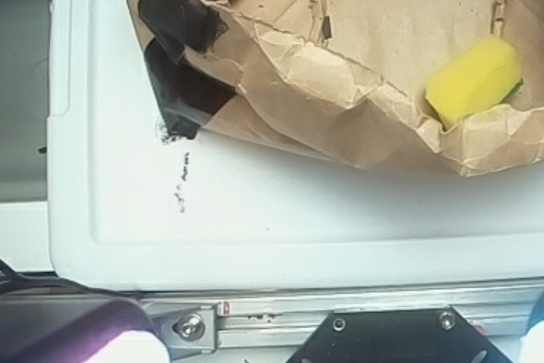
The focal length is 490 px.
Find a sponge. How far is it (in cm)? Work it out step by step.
Location: (474, 78)
Edges: (433, 109), (517, 54)
Span in pixels = √((517 − 433)² + (109 − 54)²) = 100 px
True span ≈ 5.4 cm
Depth = focal length × true span ÷ span in pixels = 490 × 5.4 ÷ 100 = 26.5 cm
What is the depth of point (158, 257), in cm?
28.0
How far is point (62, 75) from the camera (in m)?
0.29
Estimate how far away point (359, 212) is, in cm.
27.9
